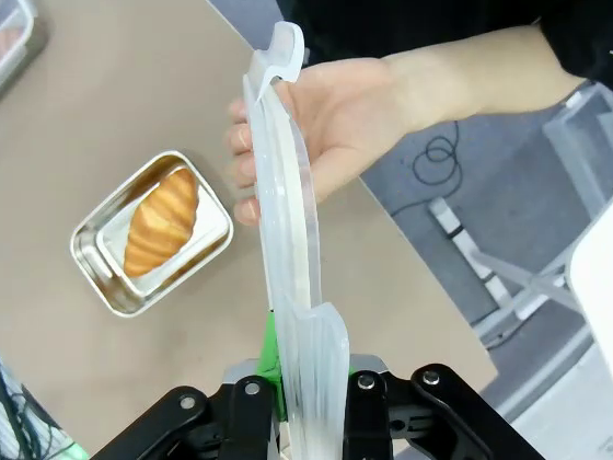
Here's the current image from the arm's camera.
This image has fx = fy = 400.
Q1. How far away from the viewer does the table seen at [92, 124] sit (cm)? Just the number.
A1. 45.7

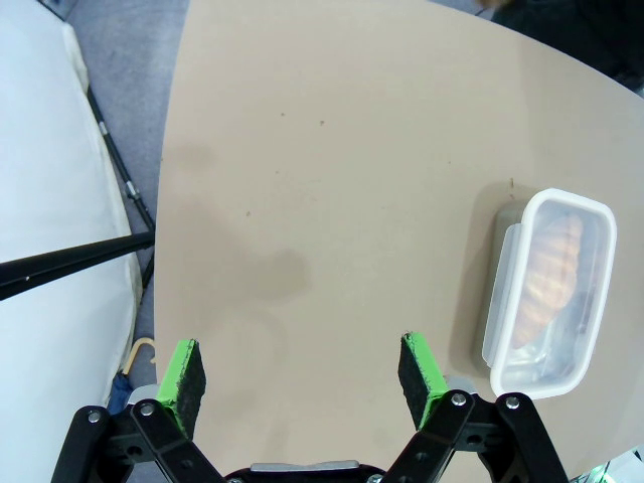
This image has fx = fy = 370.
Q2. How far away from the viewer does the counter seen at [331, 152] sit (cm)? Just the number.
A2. 29.5

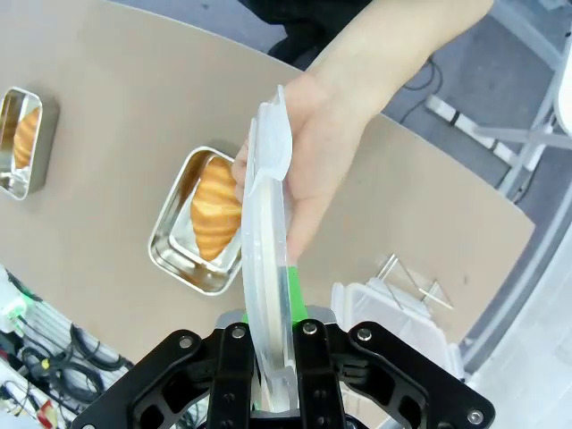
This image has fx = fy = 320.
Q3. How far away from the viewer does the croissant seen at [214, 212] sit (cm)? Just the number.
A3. 41.2

